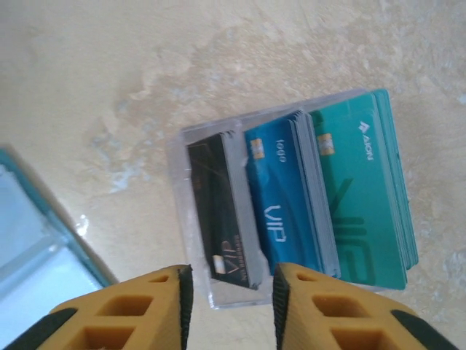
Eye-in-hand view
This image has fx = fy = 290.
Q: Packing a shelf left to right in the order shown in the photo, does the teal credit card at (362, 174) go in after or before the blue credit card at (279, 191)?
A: after
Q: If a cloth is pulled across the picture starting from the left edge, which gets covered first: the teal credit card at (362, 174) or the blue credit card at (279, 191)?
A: the blue credit card
